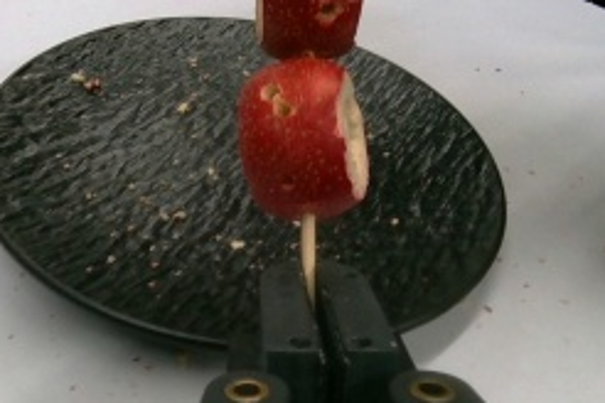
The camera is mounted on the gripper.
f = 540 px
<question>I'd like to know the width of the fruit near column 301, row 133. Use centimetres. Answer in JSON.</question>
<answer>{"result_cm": 2.1}</answer>
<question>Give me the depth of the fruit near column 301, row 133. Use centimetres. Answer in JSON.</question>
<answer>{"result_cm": 8.8}</answer>
